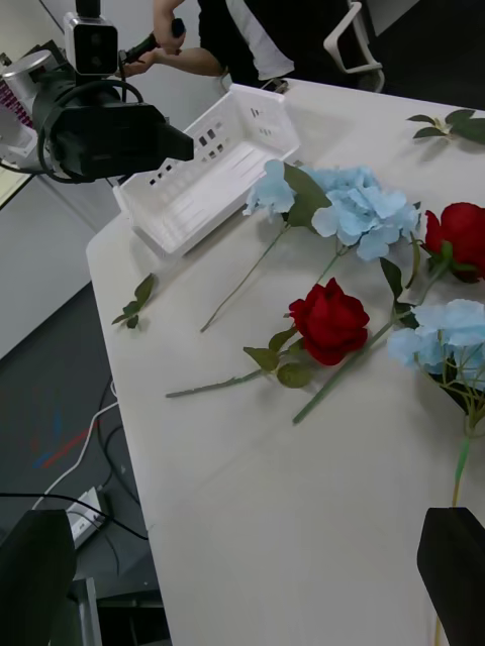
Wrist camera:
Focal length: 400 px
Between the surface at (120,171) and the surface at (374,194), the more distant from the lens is the surface at (374,194).
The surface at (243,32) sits 131.4 cm from the camera.
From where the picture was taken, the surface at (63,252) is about 266.2 cm away.
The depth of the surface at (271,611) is 36.4 cm.
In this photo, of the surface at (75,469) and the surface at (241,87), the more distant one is the surface at (75,469).
